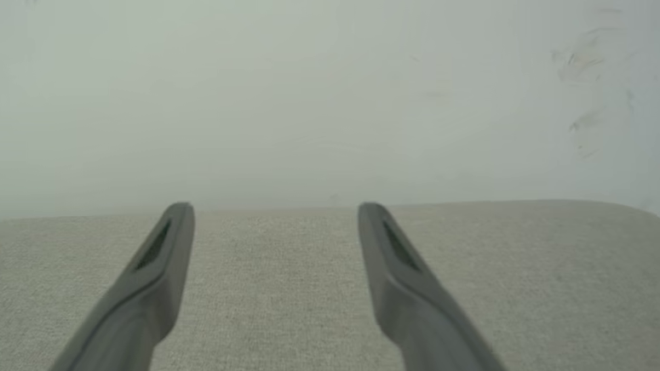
depth at pixel <25, 138> (cm) ... 61
pixel <654, 248> distance from pixel <25, 138> (cm) ... 81
pixel <309, 95> range from camera (cm) ... 59
pixel <549, 345>/pixel <508, 245> farther from lens ... pixel <508, 245>
pixel <654, 248> depth value (cm) ... 39
estimated depth of pixel <116, 68> (cm) ... 56
pixel <309, 95> ↔ pixel <116, 68> distance (cm) ... 28
depth reading for pixel <546, 23> (cm) ... 56
